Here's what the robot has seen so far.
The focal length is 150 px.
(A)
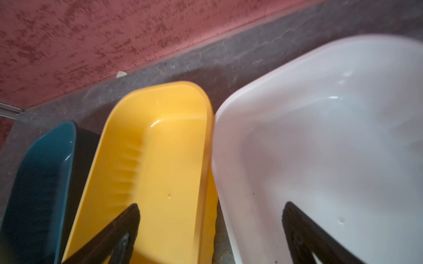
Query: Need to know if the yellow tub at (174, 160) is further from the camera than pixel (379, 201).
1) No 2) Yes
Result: 2
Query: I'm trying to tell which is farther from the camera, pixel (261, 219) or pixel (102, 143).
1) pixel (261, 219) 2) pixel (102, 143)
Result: 2
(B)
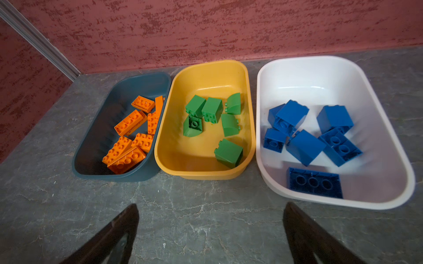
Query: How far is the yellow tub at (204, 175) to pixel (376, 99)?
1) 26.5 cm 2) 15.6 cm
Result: 1
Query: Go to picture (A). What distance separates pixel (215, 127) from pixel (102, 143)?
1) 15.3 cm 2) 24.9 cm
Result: 1
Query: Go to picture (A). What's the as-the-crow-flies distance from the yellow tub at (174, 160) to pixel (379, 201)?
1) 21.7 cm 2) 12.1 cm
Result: 1
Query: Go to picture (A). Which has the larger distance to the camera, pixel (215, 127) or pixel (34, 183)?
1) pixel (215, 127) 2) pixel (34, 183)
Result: 2
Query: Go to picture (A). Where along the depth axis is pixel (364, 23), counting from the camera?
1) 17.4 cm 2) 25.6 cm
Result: 1
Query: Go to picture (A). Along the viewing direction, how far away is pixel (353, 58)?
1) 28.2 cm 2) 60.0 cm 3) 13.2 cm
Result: 3
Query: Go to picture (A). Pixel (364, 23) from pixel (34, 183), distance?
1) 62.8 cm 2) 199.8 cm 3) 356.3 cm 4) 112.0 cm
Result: 1
